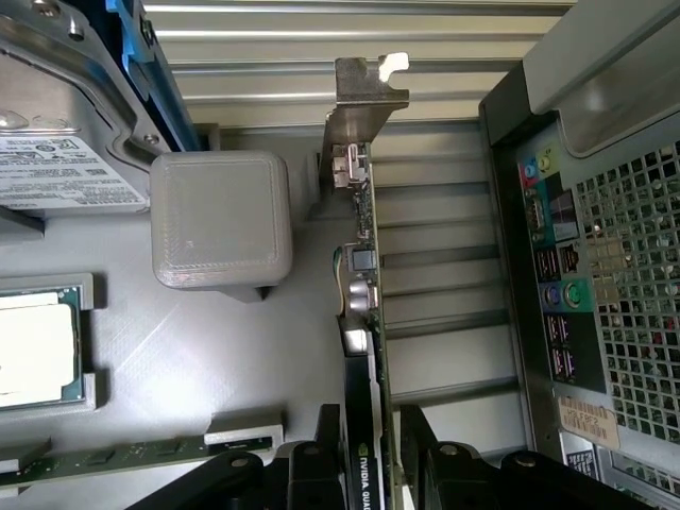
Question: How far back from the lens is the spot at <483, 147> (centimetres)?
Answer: 25.0 centimetres

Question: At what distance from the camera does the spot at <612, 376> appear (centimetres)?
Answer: 18.5 centimetres

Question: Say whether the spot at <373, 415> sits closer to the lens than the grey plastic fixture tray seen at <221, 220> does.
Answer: No

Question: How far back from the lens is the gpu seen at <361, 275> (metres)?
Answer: 0.154 metres

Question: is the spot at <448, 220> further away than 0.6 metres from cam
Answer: No

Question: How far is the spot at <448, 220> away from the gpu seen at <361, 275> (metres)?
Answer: 0.114 metres

